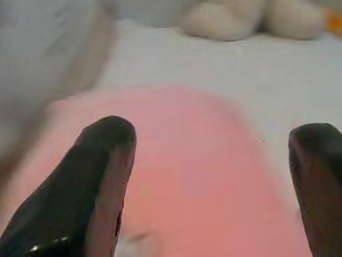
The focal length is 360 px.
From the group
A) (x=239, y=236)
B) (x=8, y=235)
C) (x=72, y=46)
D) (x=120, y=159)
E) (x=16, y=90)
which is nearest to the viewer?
(x=8, y=235)

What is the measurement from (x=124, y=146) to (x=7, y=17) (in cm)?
39.5

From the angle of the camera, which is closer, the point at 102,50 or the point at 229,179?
the point at 229,179

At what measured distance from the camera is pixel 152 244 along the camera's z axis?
0.761 feet

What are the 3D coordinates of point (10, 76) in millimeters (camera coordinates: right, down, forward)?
(-185, -61, 419)

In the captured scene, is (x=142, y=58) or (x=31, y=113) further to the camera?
(x=142, y=58)

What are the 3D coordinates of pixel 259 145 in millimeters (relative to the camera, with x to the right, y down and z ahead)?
(90, 17, 362)

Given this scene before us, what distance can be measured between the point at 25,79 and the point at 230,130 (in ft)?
0.89

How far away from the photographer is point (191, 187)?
279 mm

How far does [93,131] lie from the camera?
93 mm

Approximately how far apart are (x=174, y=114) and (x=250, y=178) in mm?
104

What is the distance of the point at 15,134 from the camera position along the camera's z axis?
1.381 ft

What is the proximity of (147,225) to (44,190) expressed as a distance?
7.11 inches

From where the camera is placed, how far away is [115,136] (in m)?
0.09

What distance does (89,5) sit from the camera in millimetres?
891

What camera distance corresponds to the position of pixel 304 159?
3.70 inches

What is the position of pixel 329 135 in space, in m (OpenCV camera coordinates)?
(0.041, 0.002, 0.092)

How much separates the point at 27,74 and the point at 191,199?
306 mm

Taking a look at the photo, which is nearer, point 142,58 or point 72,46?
point 72,46

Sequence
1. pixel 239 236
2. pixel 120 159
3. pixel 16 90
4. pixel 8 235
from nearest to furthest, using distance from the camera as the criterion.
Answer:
pixel 8 235
pixel 120 159
pixel 239 236
pixel 16 90

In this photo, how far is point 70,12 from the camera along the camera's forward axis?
2.347ft

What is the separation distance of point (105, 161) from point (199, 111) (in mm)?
317

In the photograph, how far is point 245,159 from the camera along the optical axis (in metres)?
0.33
